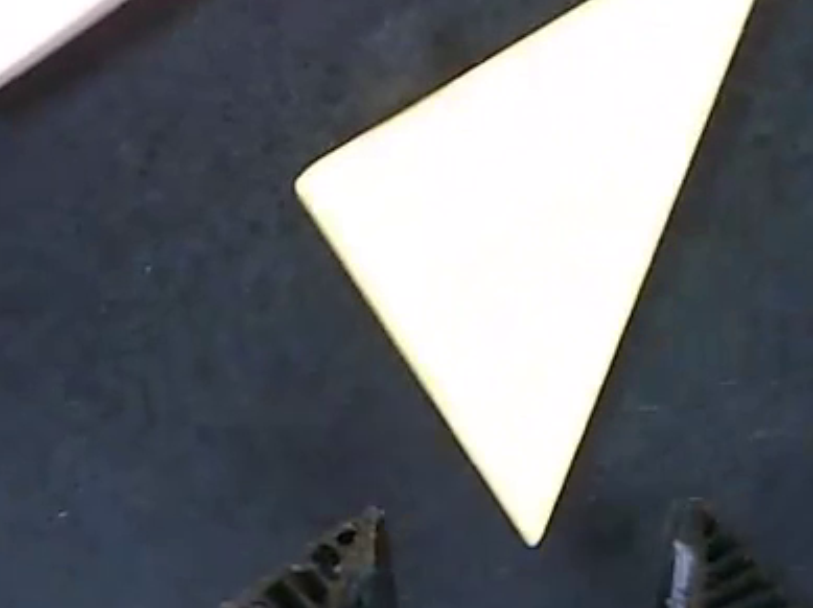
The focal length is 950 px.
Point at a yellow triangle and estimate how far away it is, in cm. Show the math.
Position in the image: (548, 285)
Edges: (375, 127), (659, 239)
Size in the image = sqrt((659 - 375)**2 + (239 - 127)**2) = 305 px
True size ~ 4.3 cm
Distance = focal length * true size / size in the image = 950 * 4.3 / 305 = 13.4 cm
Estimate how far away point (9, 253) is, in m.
0.15
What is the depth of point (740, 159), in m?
0.13
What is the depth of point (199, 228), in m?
0.14
